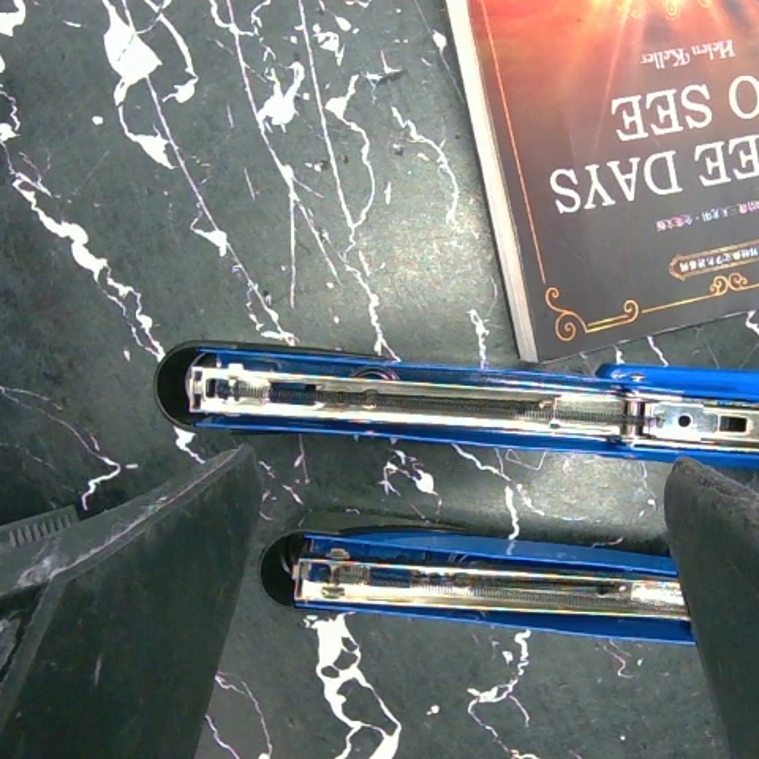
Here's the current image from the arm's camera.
| side shift to align with the book at (x=688, y=119) | Right by 73 mm. |
| forward fingertip travel left to the book at (x=688, y=119) | 124 mm. |
